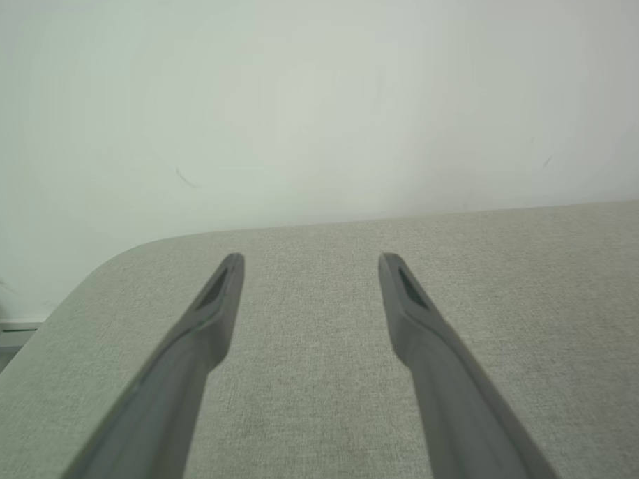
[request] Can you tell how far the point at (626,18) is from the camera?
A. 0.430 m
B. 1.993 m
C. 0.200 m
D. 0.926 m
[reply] A.
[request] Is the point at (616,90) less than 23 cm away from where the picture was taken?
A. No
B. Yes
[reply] A.
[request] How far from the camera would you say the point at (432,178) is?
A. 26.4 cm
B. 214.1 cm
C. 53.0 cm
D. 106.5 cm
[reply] C.
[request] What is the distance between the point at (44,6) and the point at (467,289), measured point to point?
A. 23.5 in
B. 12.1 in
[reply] A.
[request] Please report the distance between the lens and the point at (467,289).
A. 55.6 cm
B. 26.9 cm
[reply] B.
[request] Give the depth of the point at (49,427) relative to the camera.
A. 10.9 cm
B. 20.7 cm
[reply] B.
